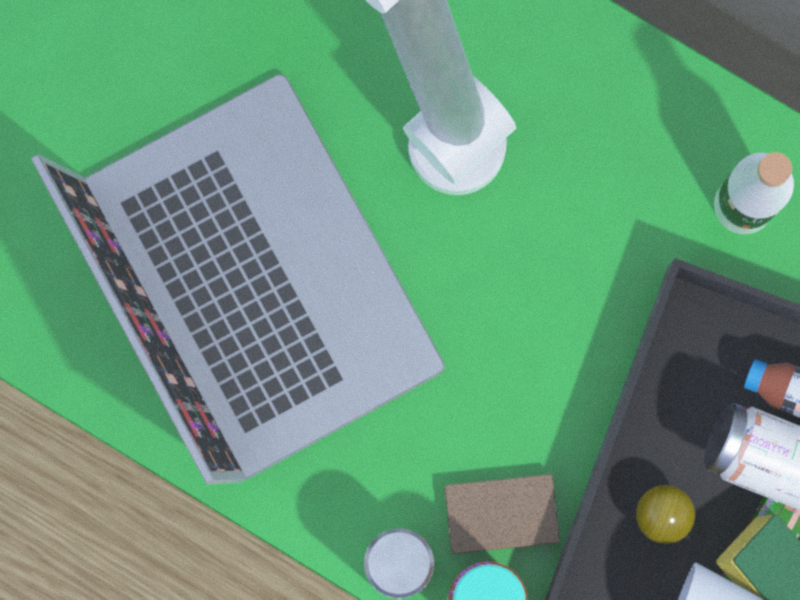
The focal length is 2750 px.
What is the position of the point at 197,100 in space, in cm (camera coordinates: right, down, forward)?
(-20.4, -20.1, 277.2)

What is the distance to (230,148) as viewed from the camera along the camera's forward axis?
9.039 feet

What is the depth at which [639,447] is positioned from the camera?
2.73m

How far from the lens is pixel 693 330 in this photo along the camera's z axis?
2.75 metres

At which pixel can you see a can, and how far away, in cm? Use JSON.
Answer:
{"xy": [399, 563], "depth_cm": 260.0}

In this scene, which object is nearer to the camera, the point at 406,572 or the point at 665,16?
the point at 406,572

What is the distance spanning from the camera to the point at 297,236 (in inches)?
108.08

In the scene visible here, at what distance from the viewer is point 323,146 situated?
2756 mm

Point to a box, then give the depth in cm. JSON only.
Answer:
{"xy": [501, 514], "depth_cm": 270.2}

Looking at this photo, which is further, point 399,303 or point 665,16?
point 665,16

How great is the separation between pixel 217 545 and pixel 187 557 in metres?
0.04

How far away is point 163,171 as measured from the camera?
9.030 ft

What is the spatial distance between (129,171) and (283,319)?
0.706ft

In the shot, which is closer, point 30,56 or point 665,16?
point 30,56

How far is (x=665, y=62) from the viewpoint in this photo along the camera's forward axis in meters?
2.78

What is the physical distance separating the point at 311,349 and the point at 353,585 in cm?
23.7

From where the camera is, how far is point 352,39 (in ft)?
9.12

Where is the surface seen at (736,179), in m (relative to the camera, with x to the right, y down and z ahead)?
(0.320, -0.115, 2.614)

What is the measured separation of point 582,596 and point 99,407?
1.690 ft
